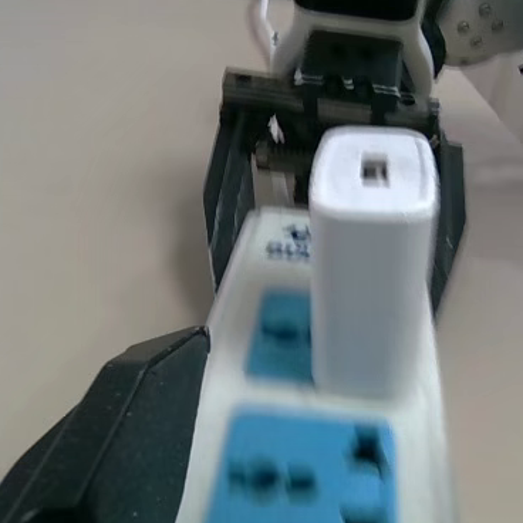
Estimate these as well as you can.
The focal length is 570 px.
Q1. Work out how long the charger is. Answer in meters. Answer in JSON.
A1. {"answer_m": 0.06}

